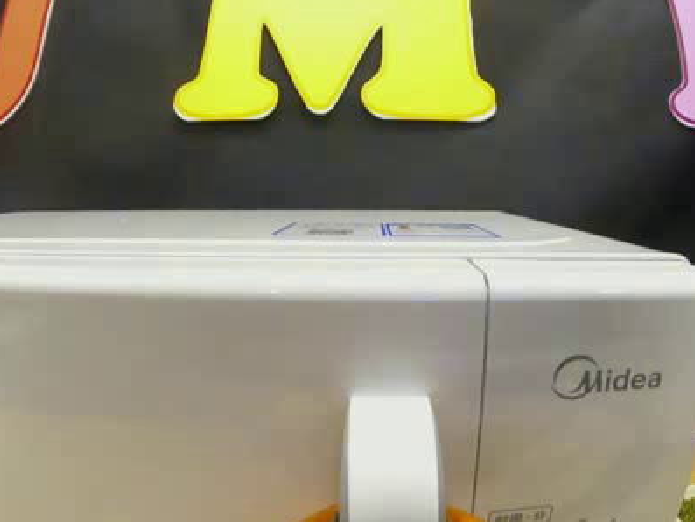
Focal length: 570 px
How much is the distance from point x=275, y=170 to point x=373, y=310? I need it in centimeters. 48.1 centimeters
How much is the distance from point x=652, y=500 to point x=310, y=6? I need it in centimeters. 62.1 centimeters
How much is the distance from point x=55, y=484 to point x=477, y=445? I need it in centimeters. 12.5 centimeters
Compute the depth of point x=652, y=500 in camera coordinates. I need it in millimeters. 136 millimeters
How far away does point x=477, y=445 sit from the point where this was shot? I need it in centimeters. 13.5 centimeters
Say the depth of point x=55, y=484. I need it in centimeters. 14.0 centimeters
